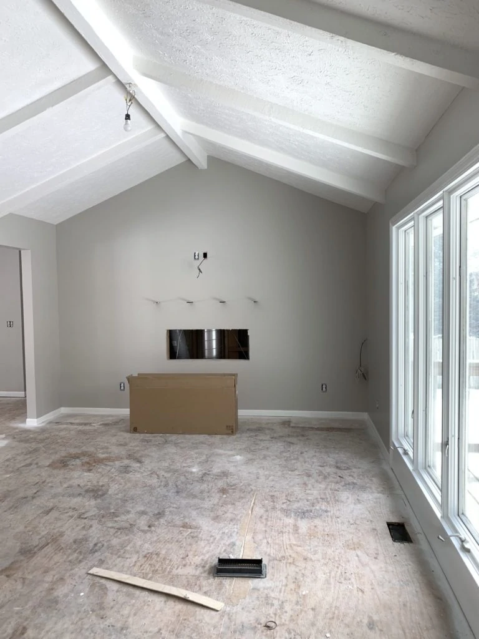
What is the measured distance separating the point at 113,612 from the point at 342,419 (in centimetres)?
420

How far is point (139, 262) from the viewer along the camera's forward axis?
647cm

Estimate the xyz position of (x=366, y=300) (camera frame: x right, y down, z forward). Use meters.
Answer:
(1.56, -0.23, 6.02)

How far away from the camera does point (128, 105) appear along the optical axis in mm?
3842

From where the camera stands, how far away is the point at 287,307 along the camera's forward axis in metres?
6.23

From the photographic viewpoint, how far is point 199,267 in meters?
6.36

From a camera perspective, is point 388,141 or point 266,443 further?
point 266,443

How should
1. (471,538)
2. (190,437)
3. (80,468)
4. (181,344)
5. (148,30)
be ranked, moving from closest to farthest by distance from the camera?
(471,538), (148,30), (80,468), (190,437), (181,344)

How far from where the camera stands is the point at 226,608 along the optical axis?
244 cm

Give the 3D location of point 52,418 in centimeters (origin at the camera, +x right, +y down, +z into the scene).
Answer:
(-244, 129, 641)

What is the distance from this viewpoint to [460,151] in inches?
92.7

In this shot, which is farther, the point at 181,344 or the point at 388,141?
the point at 181,344

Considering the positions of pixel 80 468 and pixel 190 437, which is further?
pixel 190 437

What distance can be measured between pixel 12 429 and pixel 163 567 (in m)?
3.84

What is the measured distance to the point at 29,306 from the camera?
6.04 meters

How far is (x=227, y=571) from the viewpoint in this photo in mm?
2732

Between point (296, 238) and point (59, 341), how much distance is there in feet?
11.4

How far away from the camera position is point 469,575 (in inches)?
88.2

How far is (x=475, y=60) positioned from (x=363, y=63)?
59 centimetres

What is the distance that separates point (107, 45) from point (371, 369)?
164 inches

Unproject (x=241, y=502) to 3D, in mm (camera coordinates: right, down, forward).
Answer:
(12, 1381, 3693)

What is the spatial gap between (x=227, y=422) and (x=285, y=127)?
10.5ft

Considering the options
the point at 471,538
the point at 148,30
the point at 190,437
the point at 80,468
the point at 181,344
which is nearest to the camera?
the point at 471,538
